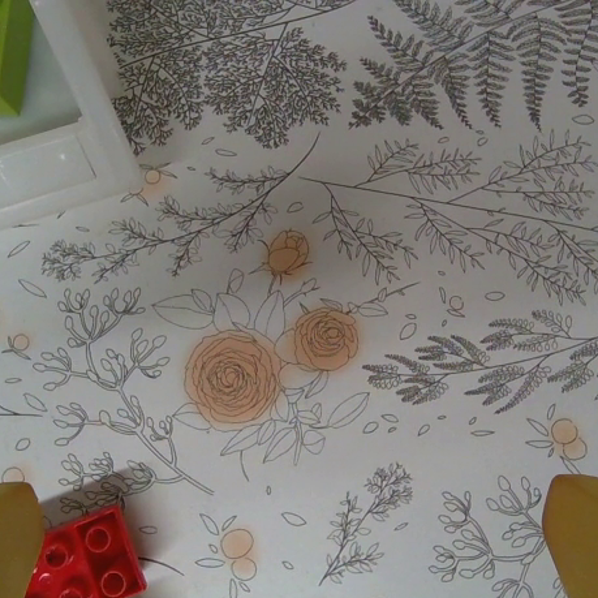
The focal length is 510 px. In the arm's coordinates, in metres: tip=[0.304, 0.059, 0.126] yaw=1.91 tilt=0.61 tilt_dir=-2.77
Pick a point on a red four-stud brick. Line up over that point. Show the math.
Red four-stud brick: at (82, 573)
Going straight down, the gripper lands at: (298, 448)
Offset right in the image ≈ -0.078 m
Offset up in the image ≈ -0.041 m
Image right, in the arm's axes = (cos(yaw), sin(yaw)) = (cos(1.91), sin(1.91)) = (-0.333, 0.943)
Image up, in the arm's axes = (-sin(yaw), cos(yaw)) = (-0.943, -0.333)
Move = offset right * image right + offset up * image up = -0.078 * (-0.333, 0.943) + (-0.041) * (-0.943, -0.333) = (0.065, -0.060) m
Target = tip + move = (0.304, 0.059) + (0.065, -0.060) = (0.369, -0.001) m
Length of the move = sqrt(0.065^2 + (-0.060)^2) = 0.088 m
Lined up before the move (within 0.02 m)? 0.088 >= 0.02, so no
